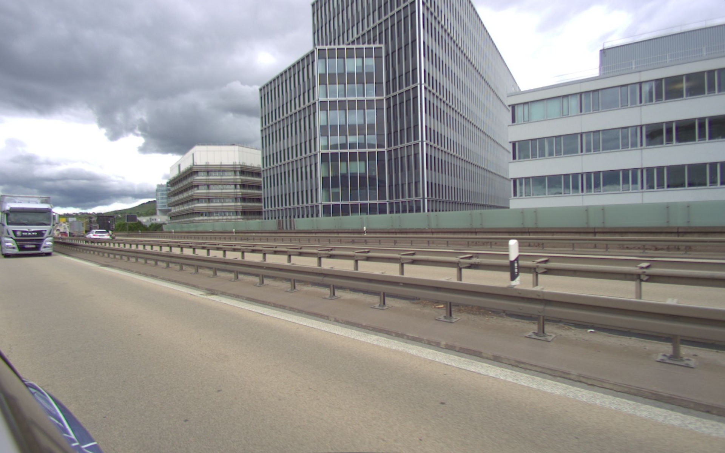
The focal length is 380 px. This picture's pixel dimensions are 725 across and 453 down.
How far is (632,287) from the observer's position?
7478 millimetres

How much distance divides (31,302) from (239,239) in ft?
104

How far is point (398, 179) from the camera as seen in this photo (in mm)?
60262

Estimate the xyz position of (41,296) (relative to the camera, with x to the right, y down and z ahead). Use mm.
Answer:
(-7696, 1697, 9201)

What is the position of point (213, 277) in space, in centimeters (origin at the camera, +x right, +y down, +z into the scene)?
(-436, 153, 1145)

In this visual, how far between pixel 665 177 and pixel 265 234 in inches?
1609

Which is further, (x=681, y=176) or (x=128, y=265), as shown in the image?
(x=681, y=176)

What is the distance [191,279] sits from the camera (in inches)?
440

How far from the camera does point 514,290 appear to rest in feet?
22.5

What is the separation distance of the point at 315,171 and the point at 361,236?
125 feet

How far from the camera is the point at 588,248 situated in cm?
1790

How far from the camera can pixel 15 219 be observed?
25.8m

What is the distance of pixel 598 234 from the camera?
17.6 meters

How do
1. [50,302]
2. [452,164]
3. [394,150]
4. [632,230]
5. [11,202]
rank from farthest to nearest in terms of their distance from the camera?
1. [452,164]
2. [394,150]
3. [11,202]
4. [632,230]
5. [50,302]

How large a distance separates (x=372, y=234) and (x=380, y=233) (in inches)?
32.5

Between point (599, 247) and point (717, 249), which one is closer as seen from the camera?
point (717, 249)

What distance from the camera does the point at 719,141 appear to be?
30121 millimetres

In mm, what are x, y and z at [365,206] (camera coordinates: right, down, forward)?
(1402, -3002, 63008)

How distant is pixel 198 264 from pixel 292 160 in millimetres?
62141

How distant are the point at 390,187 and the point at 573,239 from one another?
46071 millimetres

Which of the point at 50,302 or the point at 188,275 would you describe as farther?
the point at 188,275

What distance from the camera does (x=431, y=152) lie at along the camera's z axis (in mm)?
59776

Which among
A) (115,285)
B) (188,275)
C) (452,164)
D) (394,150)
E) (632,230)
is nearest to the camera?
(115,285)
